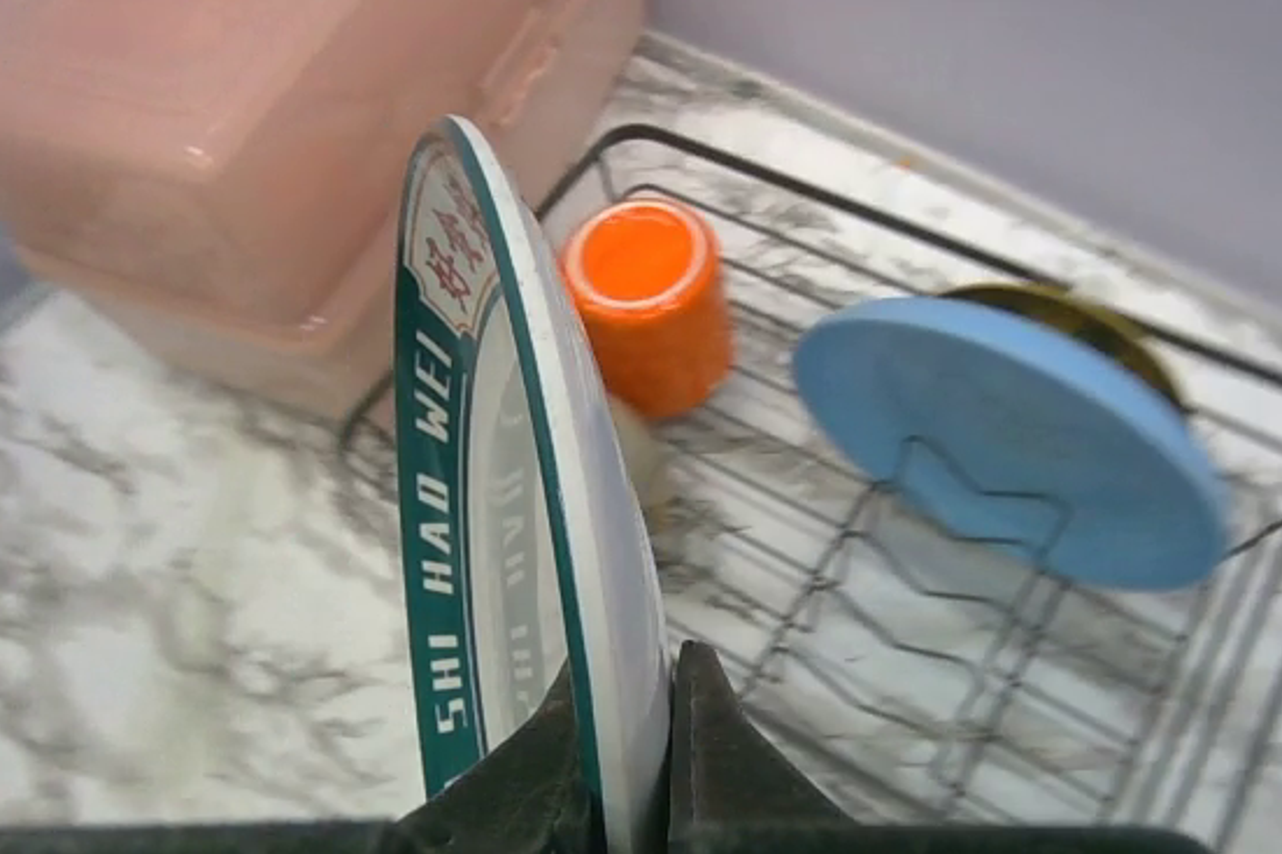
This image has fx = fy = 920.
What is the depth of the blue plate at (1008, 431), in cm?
35.3
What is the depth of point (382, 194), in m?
0.45
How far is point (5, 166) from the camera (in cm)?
43.6
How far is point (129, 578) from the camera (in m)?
0.53
